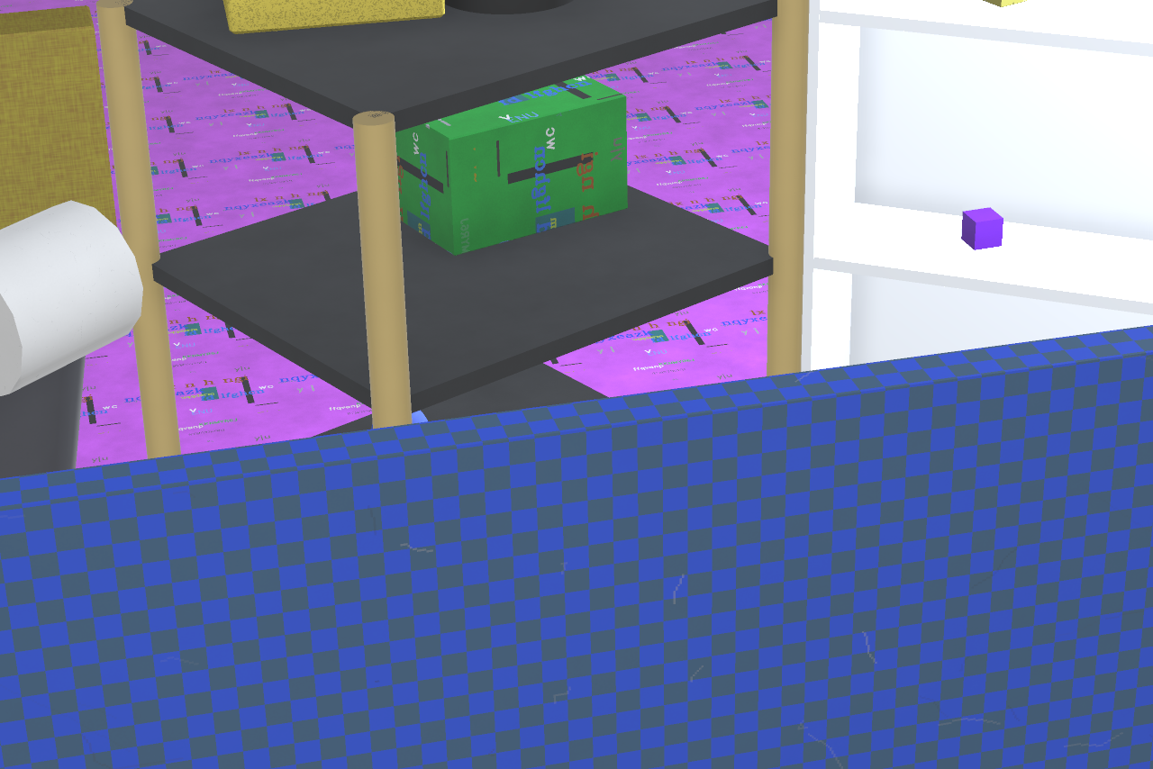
The camera is separated from point 157,193 by 4.05 m.
Seen from the camera, the box seen at 515,166 lies at a depth of 1.42 m.
The image puts point 301,349 at a depth of 1.31 m.
Looking at point 675,181 and point 82,362, what sits nearer the lens is point 82,362.
